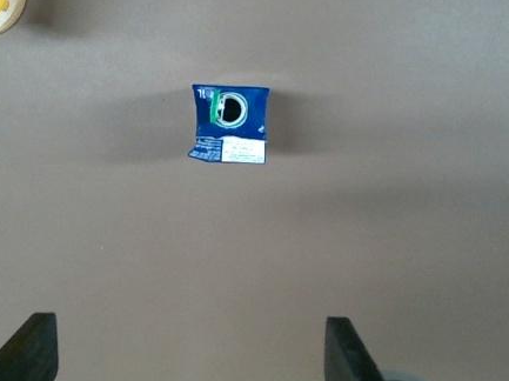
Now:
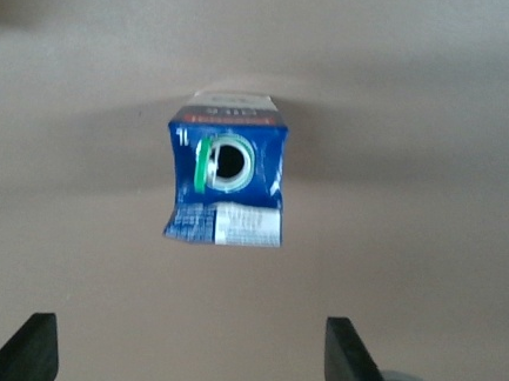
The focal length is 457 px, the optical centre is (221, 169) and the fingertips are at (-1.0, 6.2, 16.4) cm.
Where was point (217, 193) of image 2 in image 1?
[224, 130]
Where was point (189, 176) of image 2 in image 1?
[206, 119]
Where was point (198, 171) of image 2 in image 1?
[211, 114]
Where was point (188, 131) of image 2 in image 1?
[205, 89]
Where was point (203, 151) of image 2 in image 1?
[215, 101]
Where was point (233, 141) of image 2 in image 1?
[234, 96]
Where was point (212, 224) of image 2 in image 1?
[220, 149]
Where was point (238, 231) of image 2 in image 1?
[237, 154]
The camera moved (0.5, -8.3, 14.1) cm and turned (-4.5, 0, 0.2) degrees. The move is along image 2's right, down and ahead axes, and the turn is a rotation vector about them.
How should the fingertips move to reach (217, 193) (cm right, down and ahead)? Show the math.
Same point in image 1: (224, 130)
Lens distortion: small
Corrected for the turn = (224, 130) rotated by (4.5, 0, -0.2) degrees = (224, 94)
Disparity in y = 94 - 193 = -99 px
Pixels from centre = 94 - 169 = -75 px
Depth = (focal length · move down - pixels from centre · move ahead) / disparity = (457 · (-8.3) - (-75) · 14.1) / (-99) = (-3793.1 - (-1057.5)) / (-99) = -2735.6 / (-99) = 27.6 cm
Right of the camera = (x - centre x) · depth / focal length = (217 - 221) · 27.6 / 457 = -0.2 cm
Down from the camera = (y - centre y) · depth / focal length = (193 - 169) · 27.6 / 457 = 1.4 cm
From the fingertips = (right, down, depth) - fingertips = (-0.2, 1.4, 27.6) - (-1.0, 6.2, 16.4) = (0.8, -4.8, 11.2) cm
Between the fingers? no
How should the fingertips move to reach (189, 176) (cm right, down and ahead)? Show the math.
Same point in image 1: (206, 119)
Lens distortion: small
Corrected for the turn = (206, 119) rotated by (4.5, 0, -0.2) degrees = (206, 82)
Disparity in y = 82 - 176 = -94 px
Pixels from centre = 82 - 169 = -87 px
Depth = (focal length · move down - pixels from centre · move ahead) / disparity = (457 · (-8.3) - (-87) · 14.1) / (-94) = (-3793.1 - (-1226.7)) / (-94) = -2566.4 / (-94) = 27.3 cm
Right of the camera = (x - centre x) · depth / focal length = (189 - 221) · 27.3 / 457 = -1.9 cm
Down from the camera = (y - centre y) · depth / focal length = (176 - 169) · 27.3 / 457 = 0.4 cm
From the fingertips = (right, down, depth) - fingertips = (-1.9, 0.4, 27.3) - (-1.0, 6.2, 16.4) = (-0.9, -5.8, 10.9) cm
Between the fingers? no
